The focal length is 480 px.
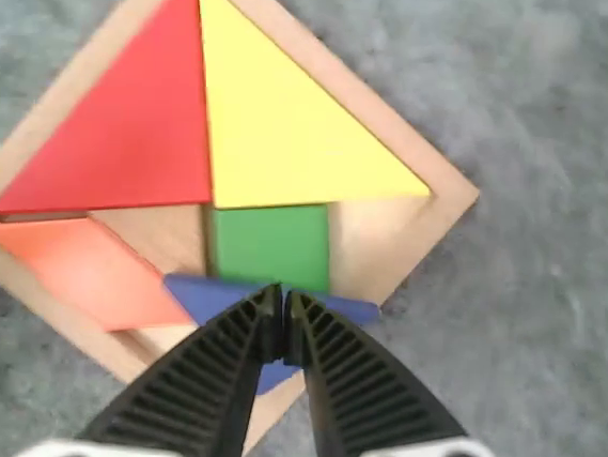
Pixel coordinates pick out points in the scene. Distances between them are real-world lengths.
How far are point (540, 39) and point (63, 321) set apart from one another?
6.95 inches

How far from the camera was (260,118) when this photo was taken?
14.9cm

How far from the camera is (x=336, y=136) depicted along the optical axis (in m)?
0.15

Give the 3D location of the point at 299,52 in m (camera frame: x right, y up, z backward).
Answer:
(-0.001, 0.053, -0.147)

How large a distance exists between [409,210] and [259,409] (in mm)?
82

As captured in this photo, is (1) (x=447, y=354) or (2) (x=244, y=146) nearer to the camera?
(2) (x=244, y=146)

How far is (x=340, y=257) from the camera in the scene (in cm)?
16.1

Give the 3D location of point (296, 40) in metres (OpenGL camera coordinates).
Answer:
(-0.002, 0.057, -0.146)

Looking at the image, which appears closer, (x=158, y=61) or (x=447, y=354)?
(x=158, y=61)

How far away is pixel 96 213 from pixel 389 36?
109mm

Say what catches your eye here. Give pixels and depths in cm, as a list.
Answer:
- dark blue wooden triangle [197,289]: 15.2 cm
- green square [268,247]: 15.8 cm

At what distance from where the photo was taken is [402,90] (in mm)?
157

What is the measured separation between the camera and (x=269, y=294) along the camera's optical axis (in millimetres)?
118

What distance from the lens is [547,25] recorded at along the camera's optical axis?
155mm

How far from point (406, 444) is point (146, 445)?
0.136 ft

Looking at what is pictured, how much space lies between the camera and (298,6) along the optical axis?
153 mm

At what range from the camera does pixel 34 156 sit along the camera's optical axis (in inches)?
5.86
